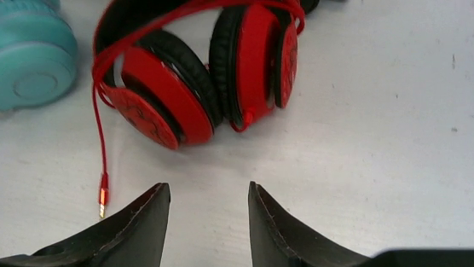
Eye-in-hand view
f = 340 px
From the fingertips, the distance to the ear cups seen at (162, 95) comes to 88 mm.
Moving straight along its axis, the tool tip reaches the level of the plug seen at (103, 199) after 56 mm.
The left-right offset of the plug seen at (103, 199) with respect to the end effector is 87 mm to the left.
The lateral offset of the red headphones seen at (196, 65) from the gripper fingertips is 11 mm to the left.
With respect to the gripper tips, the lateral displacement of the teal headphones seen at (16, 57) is 146 mm to the left.
